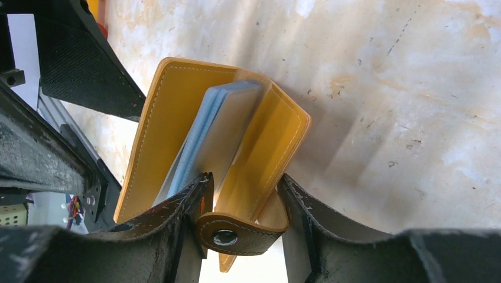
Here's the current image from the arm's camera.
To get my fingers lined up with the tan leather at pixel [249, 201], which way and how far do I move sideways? From here, 0.3 cm to the right.
